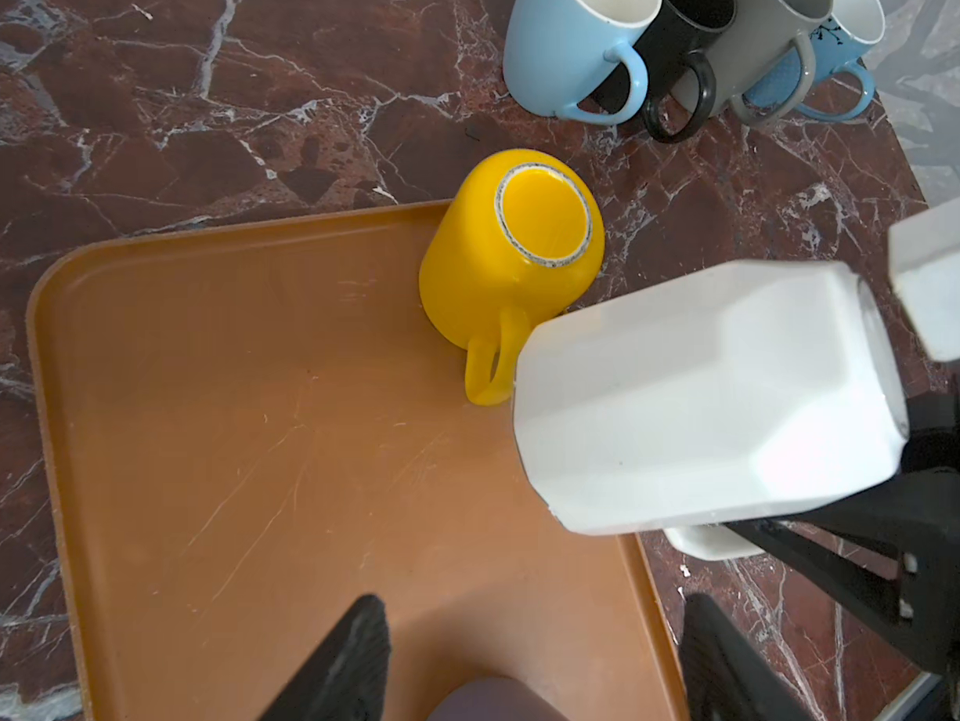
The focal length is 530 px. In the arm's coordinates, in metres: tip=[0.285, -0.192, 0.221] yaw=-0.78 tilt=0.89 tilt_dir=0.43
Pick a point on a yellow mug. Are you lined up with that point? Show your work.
Yellow mug: at (514, 255)
Going straight down, the gripper lands at: (369, 565)
Error right in the picture ≈ 0.039 m
Error up in the picture ≈ 0.127 m
Picture right, in the arm's axes = (cos(yaw), sin(yaw)) = (cos(-0.78), sin(-0.78)) = (0.711, -0.703)
Picture up, in the arm's axes = (-sin(yaw), cos(yaw)) = (0.703, 0.711)
Move = error right × picture right + error up × picture up = 0.039 × (0.711, -0.703) + 0.127 × (0.703, 0.711) = (0.117, 0.063) m
Goal = tip + move = (0.285, -0.192) + (0.117, 0.063) = (0.402, -0.129) m
Distance to move = √(0.117² + 0.063²) = 0.133 m
Lined up (within 0.02 m)? 0.133 ≥ 0.02, so no
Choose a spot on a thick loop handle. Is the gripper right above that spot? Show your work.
Thick loop handle: at (488, 385)
Going straight down, the gripper lands at: (369, 565)
Error right in the picture ≈ 0.046 m
Error up in the picture ≈ 0.082 m
Picture right, in the arm's axes = (cos(yaw), sin(yaw)) = (cos(-0.78), sin(-0.78)) = (0.711, -0.703)
Picture up, in the arm's axes = (-sin(yaw), cos(yaw)) = (0.703, 0.711)
Move = error right × picture right + error up × picture up = 0.046 × (0.711, -0.703) + 0.082 × (0.703, 0.711) = (0.090, 0.026) m
Goal = tip + move = (0.285, -0.192) + (0.090, 0.026) = (0.375, -0.166) m
Distance to move = √(0.090² + 0.026²) = 0.094 m
Lined up (within 0.02 m)? 0.094 ≥ 0.02, so no
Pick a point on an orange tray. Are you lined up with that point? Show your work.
Orange tray: at (279, 470)
Going straight down, the gripper lands at: (369, 565)
Error right in the picture ≈ -0.049 m
Error up in the picture ≈ 0.043 m
Picture right, in the arm's axes = (cos(yaw), sin(yaw)) = (cos(-0.78), sin(-0.78)) = (0.711, -0.703)
Picture up, in the arm's axes = (-sin(yaw), cos(yaw)) = (0.703, 0.711)
Move = error right × picture right + error up × picture up = -0.049 × (0.711, -0.703) + 0.043 × (0.703, 0.711) = (-0.005, 0.065) m
Goal = tip + move = (0.285, -0.192) + (-0.005, 0.065) = (0.280, -0.127) m
Distance to move = √((-0.005)² + 0.065²) = 0.065 m
Lined up (within 0.02 m)? 0.065 ≥ 0.02, so no
